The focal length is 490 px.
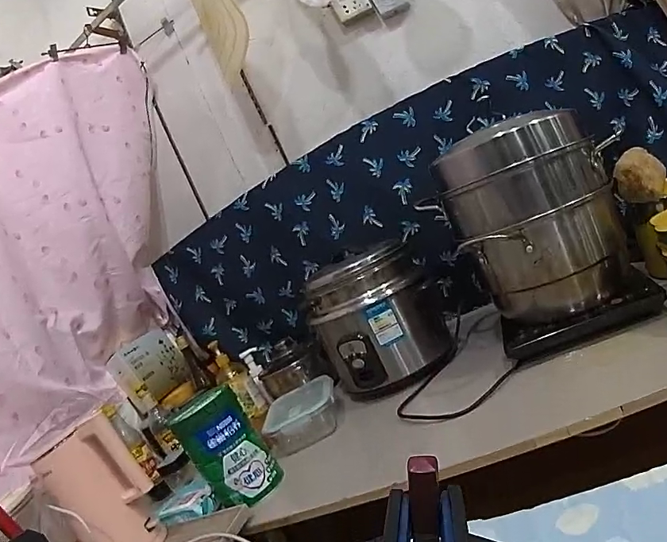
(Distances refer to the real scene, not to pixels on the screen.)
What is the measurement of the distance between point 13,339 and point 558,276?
1.021m

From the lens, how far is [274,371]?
1.121m

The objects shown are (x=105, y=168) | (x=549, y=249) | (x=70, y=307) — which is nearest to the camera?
(x=549, y=249)

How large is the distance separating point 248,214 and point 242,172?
0.167 m

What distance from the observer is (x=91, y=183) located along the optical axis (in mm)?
1159

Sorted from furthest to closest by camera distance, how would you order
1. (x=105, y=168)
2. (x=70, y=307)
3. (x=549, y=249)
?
(x=105, y=168)
(x=70, y=307)
(x=549, y=249)

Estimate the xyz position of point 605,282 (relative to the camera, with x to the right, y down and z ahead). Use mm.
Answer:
(424, 3, 696)

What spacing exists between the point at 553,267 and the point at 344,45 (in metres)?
0.828

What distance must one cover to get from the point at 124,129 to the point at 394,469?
1160 millimetres

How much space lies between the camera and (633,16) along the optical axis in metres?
0.857

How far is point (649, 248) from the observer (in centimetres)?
77.7

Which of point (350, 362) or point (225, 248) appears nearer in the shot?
point (350, 362)

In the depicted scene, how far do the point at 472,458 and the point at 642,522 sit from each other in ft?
0.817

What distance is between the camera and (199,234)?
1.282 meters

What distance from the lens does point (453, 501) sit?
0.100m

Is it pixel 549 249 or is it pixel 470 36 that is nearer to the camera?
pixel 549 249

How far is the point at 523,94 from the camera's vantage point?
98.4cm

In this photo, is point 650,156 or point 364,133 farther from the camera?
point 364,133

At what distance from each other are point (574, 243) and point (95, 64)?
4.234 ft

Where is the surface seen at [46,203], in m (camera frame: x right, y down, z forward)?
(-0.705, -0.201, 1.056)

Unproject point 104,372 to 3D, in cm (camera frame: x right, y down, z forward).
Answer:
(-58.0, 21.7, 112.0)

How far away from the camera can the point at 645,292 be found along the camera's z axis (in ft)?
2.177

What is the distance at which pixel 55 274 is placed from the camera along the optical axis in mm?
1047
